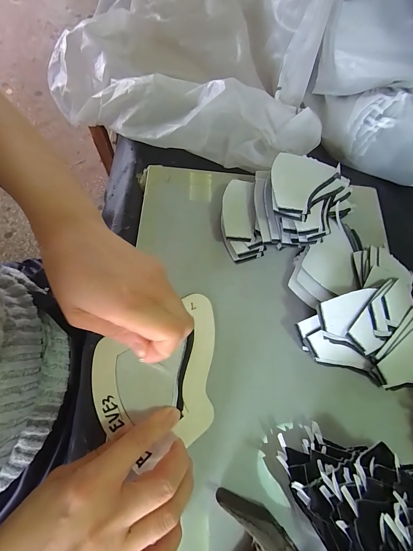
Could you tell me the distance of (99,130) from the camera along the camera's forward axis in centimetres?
75.3

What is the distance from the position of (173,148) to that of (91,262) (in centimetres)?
21.3

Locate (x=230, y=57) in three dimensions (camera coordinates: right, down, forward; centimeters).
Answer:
(3.4, -30.1, 36.0)

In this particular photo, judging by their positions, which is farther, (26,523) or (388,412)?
(388,412)

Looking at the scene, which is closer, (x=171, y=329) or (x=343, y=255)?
(x=171, y=329)

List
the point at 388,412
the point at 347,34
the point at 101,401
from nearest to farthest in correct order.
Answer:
the point at 101,401
the point at 388,412
the point at 347,34

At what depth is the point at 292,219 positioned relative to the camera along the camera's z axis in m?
0.247

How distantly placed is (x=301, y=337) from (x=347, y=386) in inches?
2.56

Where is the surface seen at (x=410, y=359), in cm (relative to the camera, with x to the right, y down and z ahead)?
(19.1, 7.8, 24.3)

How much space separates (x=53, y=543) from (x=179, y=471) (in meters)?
0.077

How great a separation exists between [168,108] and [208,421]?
1.164ft

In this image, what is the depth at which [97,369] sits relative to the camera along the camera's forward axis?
0.758ft

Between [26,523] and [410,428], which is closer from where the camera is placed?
[26,523]

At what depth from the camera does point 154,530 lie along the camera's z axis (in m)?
0.163

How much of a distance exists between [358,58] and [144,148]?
26.3 cm

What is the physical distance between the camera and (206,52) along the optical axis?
1.215ft

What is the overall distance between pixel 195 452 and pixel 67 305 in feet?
0.518

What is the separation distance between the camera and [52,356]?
0.307 meters

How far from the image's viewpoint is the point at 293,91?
1.106 feet

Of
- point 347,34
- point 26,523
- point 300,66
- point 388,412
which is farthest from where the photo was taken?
point 300,66

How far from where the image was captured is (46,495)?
16.2 centimetres

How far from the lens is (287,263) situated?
285 millimetres

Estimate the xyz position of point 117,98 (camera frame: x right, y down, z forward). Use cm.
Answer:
(-11.4, -22.7, 33.4)
